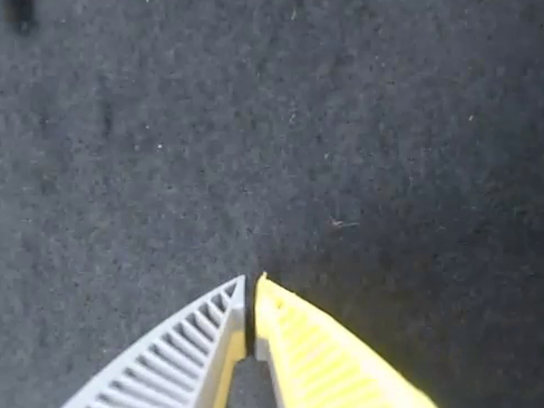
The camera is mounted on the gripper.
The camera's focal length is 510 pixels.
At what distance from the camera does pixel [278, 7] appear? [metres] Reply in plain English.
0.143 m or so.
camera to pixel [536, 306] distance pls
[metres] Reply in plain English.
0.124 m or so.
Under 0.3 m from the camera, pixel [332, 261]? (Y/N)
Y
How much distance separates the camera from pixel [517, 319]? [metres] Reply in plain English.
Its depth is about 0.125 m.
